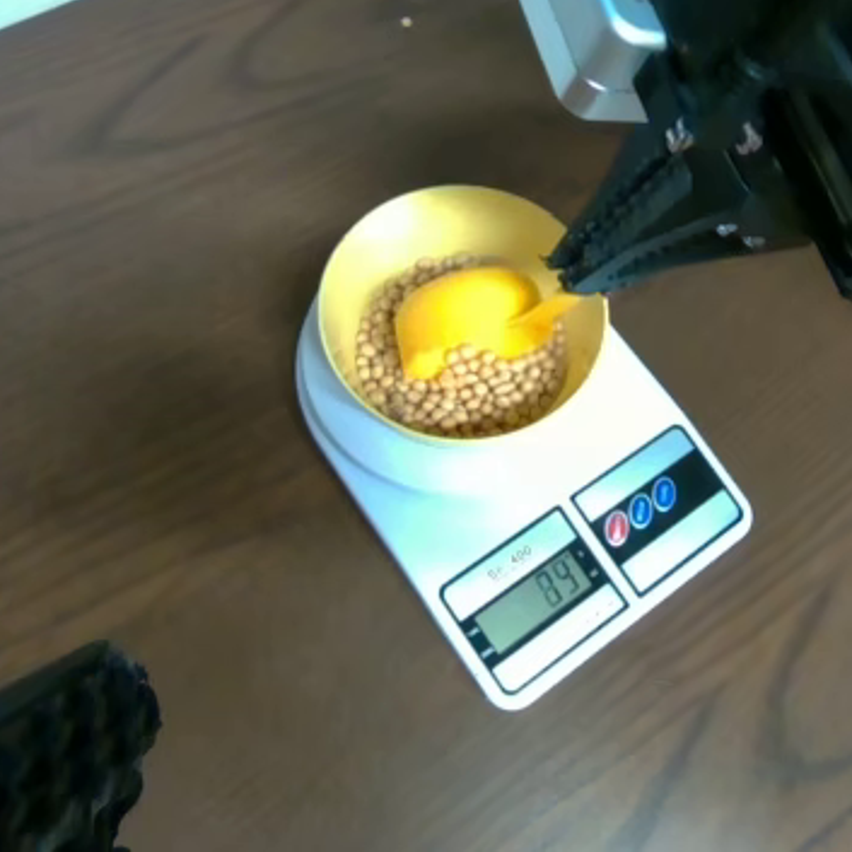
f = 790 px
[INFO] measured depth of the yellow scoop: 11.6 inches
[INFO] the pale yellow bowl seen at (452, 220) lateral position vs fingertips: Left: 1.3 inches
[INFO] the white scale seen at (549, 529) distance (gripper tips): 10.3 inches
[INFO] the yellow scoop lateral offset from jaws: Left: 0.7 inches
